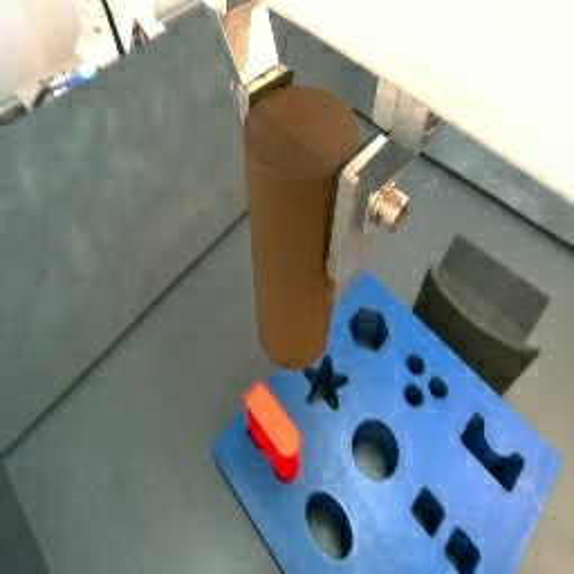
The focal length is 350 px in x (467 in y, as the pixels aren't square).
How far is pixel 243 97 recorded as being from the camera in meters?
0.132

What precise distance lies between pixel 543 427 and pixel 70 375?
20.77 inches

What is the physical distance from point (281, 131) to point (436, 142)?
0.528 m

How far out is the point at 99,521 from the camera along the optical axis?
341 mm

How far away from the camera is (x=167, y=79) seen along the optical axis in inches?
17.68

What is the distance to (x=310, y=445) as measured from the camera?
1.058 ft

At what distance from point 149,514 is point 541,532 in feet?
1.242

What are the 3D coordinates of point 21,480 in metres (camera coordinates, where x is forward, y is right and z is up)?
(0.359, -0.267, -0.148)

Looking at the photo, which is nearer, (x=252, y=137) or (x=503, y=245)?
(x=252, y=137)

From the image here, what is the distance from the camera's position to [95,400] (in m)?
0.397

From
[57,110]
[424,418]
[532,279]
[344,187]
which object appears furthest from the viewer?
[532,279]

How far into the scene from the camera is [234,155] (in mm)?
506

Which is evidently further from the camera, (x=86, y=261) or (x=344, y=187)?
(x=86, y=261)

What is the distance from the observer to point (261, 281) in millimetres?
157

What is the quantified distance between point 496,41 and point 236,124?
47.6 cm

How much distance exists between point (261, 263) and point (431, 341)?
0.924 ft

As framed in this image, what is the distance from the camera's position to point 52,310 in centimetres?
38.6

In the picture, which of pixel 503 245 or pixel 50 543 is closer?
pixel 50 543

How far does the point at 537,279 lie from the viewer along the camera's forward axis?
46.8 centimetres

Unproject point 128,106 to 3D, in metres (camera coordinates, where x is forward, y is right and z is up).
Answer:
(0.424, -0.184, 0.167)

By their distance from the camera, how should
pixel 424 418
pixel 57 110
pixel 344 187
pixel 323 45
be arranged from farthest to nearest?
pixel 323 45 → pixel 57 110 → pixel 424 418 → pixel 344 187

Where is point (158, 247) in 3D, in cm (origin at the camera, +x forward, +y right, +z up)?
(45.2, -15.7, 4.0)

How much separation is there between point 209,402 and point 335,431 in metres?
0.147
